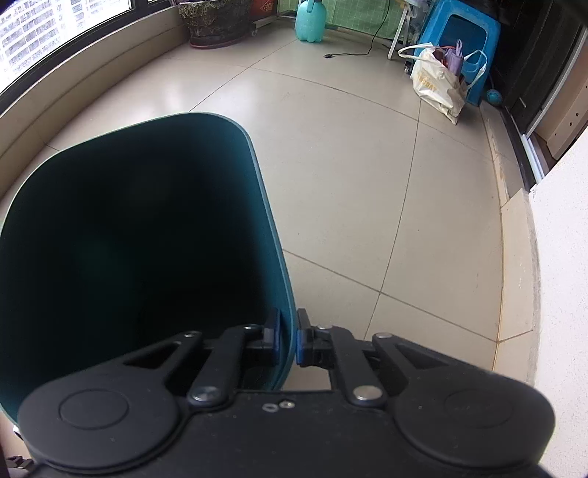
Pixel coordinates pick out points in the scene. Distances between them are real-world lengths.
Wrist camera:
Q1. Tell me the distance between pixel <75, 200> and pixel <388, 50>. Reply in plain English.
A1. distance from pixel <75, 200> to pixel <388, 50> is roughly 1.459 metres

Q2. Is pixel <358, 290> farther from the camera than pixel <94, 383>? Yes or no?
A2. Yes.

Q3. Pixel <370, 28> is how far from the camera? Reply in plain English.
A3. Pixel <370, 28> lies at roughly 1.075 metres from the camera.

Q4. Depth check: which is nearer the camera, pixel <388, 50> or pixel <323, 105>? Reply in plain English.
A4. Depth-wise, of pixel <388, 50> and pixel <323, 105>, the nearer is pixel <323, 105>.

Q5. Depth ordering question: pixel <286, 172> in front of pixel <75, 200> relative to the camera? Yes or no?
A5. No.

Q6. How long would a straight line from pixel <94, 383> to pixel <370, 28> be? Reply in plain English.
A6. The distance separating pixel <94, 383> and pixel <370, 28> is roughly 1.683 metres.

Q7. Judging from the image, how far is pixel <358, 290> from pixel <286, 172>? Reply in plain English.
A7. From pixel <358, 290> to pixel <286, 172> it is 0.290 metres.

